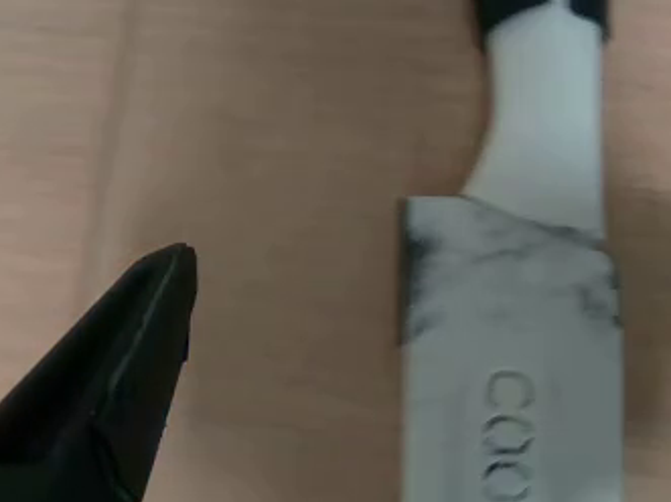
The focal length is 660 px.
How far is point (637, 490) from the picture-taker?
0.15 meters

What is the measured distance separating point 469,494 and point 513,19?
115mm

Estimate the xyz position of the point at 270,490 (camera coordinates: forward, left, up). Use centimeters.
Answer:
(16.2, 1.6, -5.9)

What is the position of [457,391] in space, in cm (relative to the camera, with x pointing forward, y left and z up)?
(14.8, -2.8, -3.2)

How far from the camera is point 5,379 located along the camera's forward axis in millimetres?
173

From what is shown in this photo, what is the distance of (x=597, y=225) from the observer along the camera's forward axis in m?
0.15

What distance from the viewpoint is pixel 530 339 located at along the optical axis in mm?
148

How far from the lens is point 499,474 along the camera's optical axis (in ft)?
0.47

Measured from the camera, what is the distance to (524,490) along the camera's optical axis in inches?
5.64

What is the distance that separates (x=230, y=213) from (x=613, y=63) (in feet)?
0.36

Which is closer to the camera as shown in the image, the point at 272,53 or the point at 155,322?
the point at 155,322

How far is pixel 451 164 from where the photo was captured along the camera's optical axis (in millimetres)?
174

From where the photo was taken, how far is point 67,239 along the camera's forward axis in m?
0.18

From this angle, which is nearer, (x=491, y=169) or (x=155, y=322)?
(x=155, y=322)

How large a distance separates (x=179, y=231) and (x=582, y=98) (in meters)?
0.11

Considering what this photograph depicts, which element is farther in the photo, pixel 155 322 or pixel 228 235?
pixel 228 235

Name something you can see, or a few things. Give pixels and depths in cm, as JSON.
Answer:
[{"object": "knife", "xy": [507, 424], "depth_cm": 14.5}]

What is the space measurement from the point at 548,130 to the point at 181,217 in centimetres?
9.5
